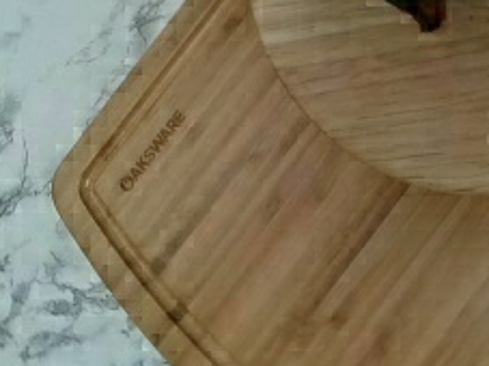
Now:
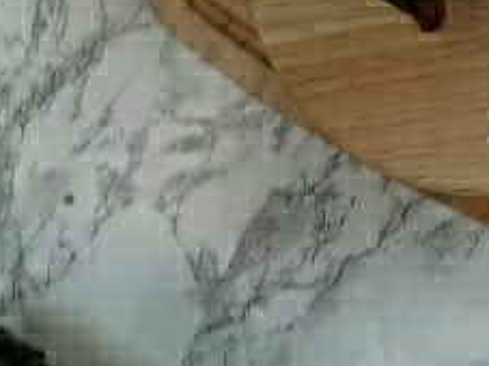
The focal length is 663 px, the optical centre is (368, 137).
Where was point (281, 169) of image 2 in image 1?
[127, 353]
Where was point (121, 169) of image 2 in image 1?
[3, 314]
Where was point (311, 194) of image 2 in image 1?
out of view
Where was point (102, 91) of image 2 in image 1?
[4, 243]
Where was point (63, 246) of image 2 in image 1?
out of view
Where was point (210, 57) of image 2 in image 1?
[86, 246]
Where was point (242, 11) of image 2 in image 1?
[122, 213]
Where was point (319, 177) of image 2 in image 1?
out of view
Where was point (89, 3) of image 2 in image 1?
[17, 161]
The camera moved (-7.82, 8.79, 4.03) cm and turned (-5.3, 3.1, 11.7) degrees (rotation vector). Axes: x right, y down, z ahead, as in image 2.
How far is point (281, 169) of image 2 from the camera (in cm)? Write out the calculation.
Match in image 1: (127, 353)
Lens distortion: small
With the camera's turn undone = (127, 353) rotated by (5.3, -3.1, -11.7) degrees = (136, 338)
Disparity in y = 338 - 169 = 169 px
Pixels from centre = 338 - 137 = 201 px
Depth = (focal length * move down - pixels from centre * move ahead) / disparity = (663 * 8.79 - 201 * 4.03) / 169 = (5827.77 - 810.03) / 169 = 5017.74 / 169 = 29.7 cm
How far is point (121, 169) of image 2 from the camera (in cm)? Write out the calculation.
Match in image 1: (3, 314)
Lens distortion: small
With the camera's turn undone = (3, 314) rotated by (5.3, -3.1, -11.7) degrees = (3, 328)
Disparity in y = 328 - 169 = 159 px
Pixels from centre = 328 - 137 = 191 px
Depth = (focal length * move down - pixels from centre * move ahead) / disparity = (663 * 8.79 - 191 * 4.03) / 159 = (5827.77 - 769.73) / 159 = 5058.04 / 159 = 31.8 cm
